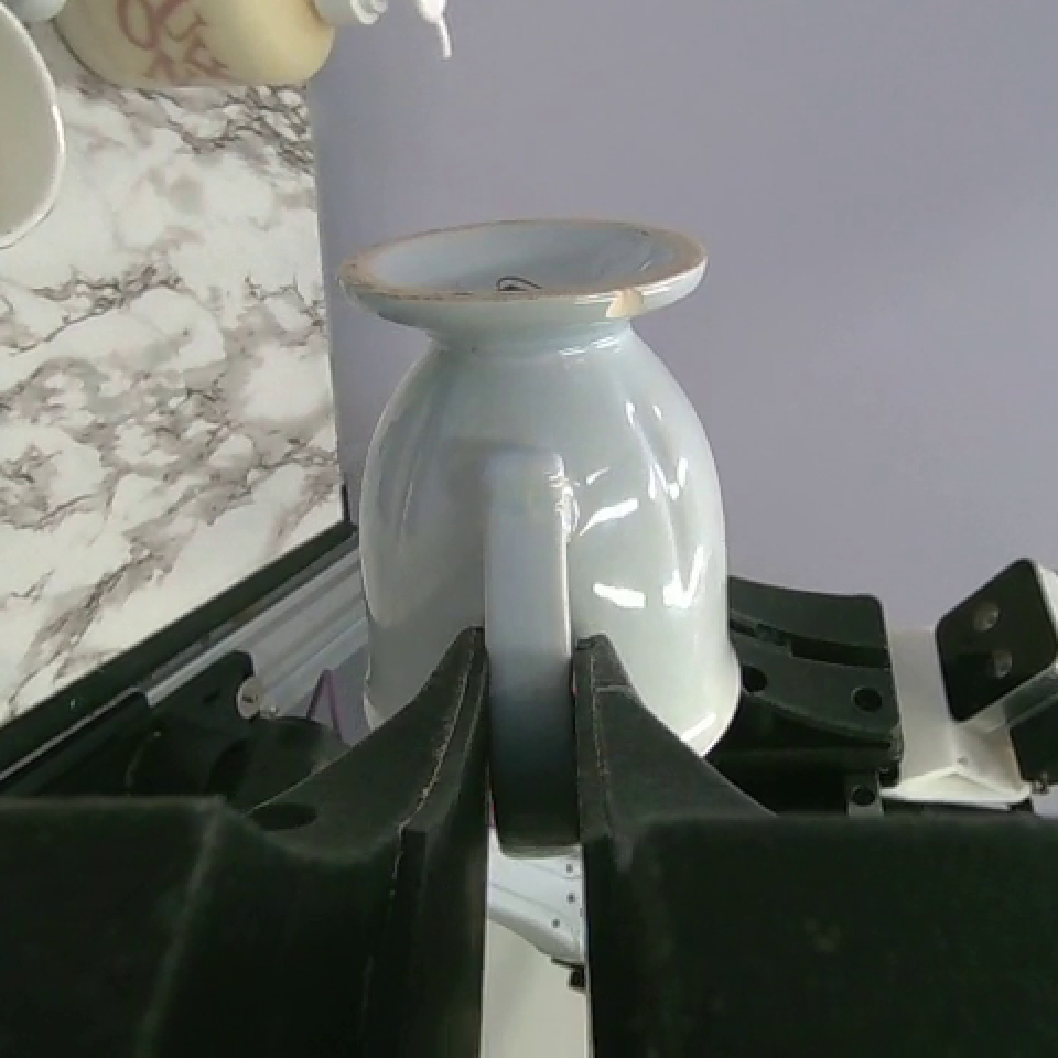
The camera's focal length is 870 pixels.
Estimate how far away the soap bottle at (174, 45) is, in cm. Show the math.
Real span ≈ 13.0 cm
Opposite edges: (67, 45), (331, 45)
Span in the image = 331 − 67 = 264 px
Depth = focal length × real span ÷ span in the image = 870 × 13.0 ÷ 264 = 42.8 cm
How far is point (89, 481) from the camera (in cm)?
47.0
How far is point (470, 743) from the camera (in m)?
0.096
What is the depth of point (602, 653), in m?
0.127
